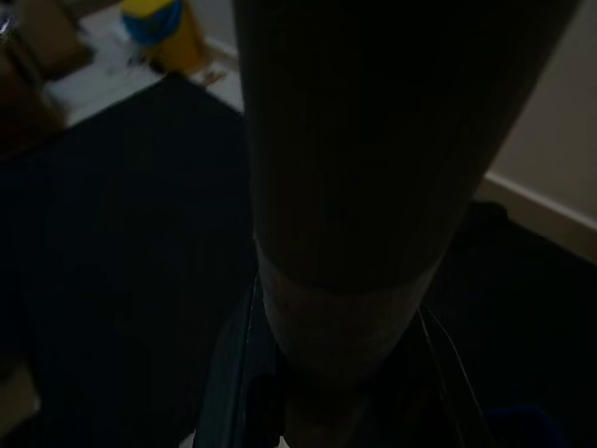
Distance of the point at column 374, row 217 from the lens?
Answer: About 1.8 inches
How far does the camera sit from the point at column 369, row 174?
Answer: About 1.6 inches
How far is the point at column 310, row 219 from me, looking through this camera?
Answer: About 1.9 inches
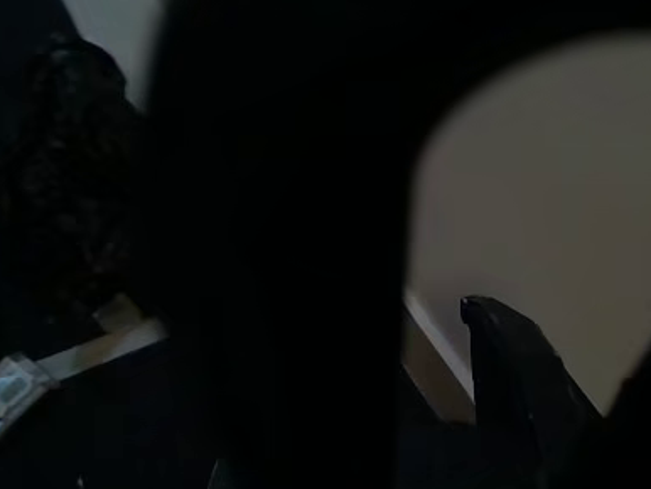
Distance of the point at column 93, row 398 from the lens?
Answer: About 28.6 inches
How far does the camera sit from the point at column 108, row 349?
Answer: About 29.8 inches
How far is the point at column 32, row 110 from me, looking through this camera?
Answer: About 31.9 inches
